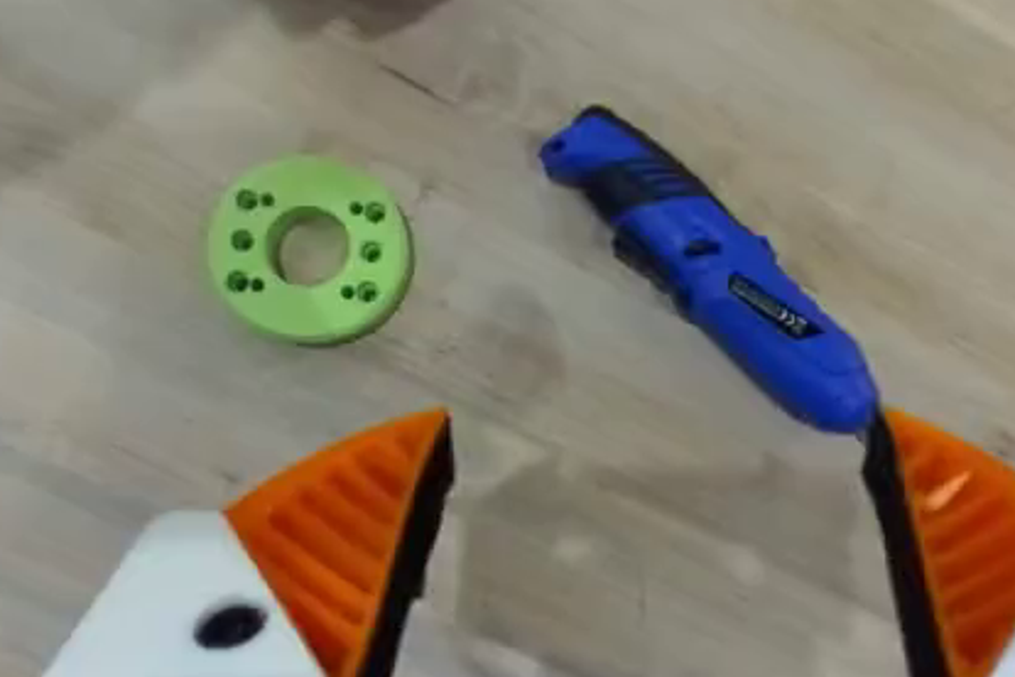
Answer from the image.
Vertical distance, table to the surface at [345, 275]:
1.9cm
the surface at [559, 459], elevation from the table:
0.0cm
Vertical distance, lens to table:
44.2cm
